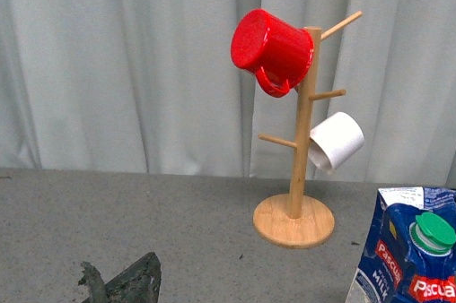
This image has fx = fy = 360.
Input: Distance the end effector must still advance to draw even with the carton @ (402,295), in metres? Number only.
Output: 0.12
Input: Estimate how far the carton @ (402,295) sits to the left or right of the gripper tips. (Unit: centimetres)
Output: right by 9
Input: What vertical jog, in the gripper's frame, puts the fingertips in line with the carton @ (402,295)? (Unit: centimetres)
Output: down by 13
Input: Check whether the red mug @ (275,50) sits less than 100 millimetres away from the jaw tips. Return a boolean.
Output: False
